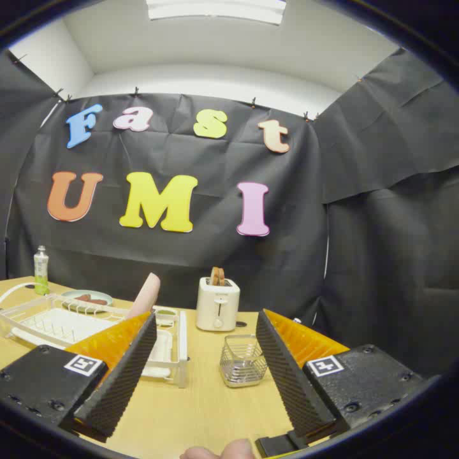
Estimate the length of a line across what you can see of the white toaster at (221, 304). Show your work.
Physical span ≈ 12.2 cm
Opposite edges: (197, 302), (238, 306)
Span in the image = √((238 - 197)² + (306 - 302)²) = 41 px
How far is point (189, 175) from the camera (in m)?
0.98
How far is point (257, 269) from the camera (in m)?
0.97
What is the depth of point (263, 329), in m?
0.13
